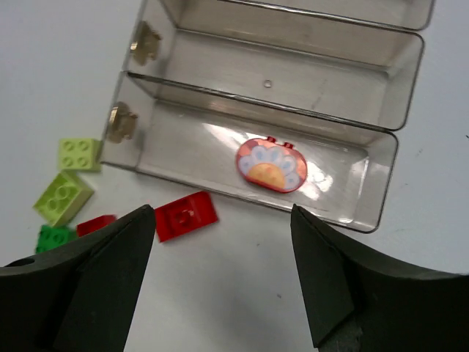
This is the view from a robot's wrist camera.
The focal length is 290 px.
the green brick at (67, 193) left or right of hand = Left
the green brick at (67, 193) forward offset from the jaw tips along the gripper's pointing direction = 79 millimetres
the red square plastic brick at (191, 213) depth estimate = 257 millimetres
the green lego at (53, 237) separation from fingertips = 213 millimetres
